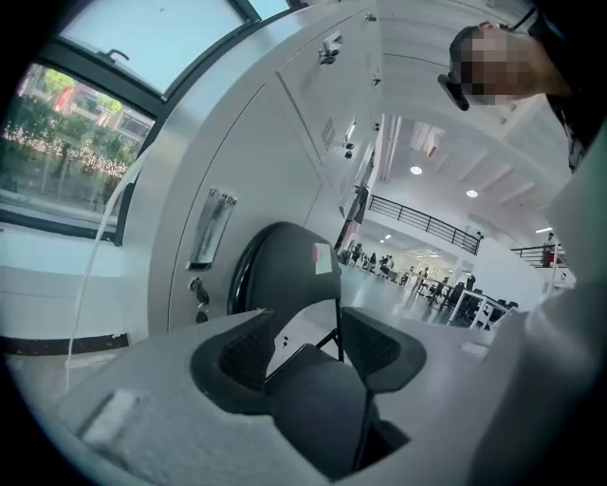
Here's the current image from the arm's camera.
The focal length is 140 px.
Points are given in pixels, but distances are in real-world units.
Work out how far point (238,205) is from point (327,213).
Approx. 0.393 m.
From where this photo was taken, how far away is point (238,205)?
Approx. 0.181 m.
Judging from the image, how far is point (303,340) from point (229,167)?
Approx. 1.263 m.
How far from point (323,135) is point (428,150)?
Approx. 6.684 m.
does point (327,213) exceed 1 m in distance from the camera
No.
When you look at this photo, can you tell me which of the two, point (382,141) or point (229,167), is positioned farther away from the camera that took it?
Point (382,141).
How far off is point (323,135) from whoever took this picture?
Approx. 0.290 m.
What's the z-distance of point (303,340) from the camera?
Approx. 1.024 m.
